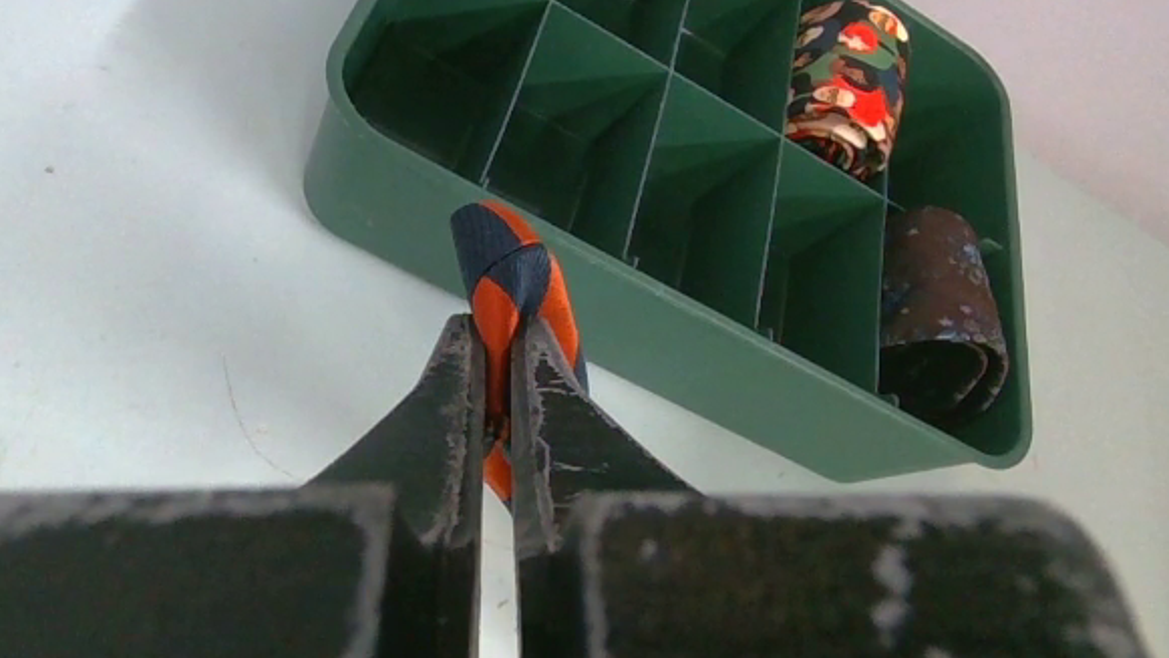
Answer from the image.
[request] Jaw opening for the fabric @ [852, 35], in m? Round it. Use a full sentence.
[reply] The fabric @ [852, 35] has a width of 0.05 meters.
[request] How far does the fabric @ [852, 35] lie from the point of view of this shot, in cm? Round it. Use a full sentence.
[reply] The camera sees the fabric @ [852, 35] at a depth of 40 centimeters.
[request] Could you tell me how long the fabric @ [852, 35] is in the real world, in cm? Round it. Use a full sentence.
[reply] The object referred to as the fabric @ [852, 35] is roughly 8 centimeters long.
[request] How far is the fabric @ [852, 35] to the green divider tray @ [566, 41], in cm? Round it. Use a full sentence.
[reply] The distance from the fabric @ [852, 35] to the green divider tray @ [566, 41] is 14 centimeters.
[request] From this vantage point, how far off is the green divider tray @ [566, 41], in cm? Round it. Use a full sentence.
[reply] Looking through the camera, the green divider tray @ [566, 41] is about 36 centimeters away.
